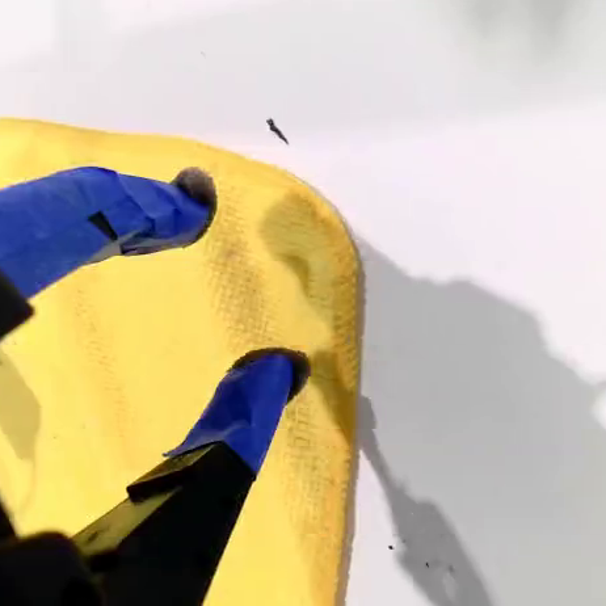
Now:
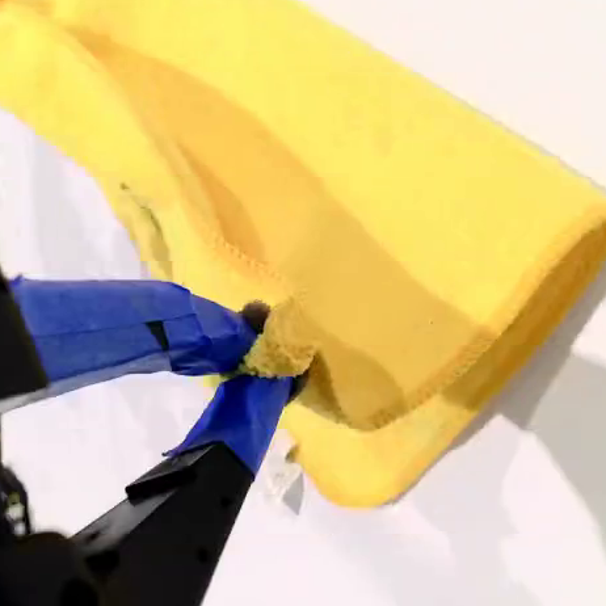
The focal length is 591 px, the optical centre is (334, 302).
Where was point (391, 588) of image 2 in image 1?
out of view
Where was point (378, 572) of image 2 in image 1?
out of view
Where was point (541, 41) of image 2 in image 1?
hidden
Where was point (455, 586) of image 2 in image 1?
out of view
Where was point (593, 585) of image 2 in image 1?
out of view
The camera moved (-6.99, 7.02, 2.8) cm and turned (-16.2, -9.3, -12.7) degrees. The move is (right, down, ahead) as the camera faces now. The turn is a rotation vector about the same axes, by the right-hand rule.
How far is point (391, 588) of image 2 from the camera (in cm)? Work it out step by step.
Match in image 1: out of view, so can't triangulate
Depth: about 23.9 cm
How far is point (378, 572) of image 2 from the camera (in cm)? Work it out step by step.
Match in image 1: out of view, so can't triangulate
Depth: about 24.5 cm
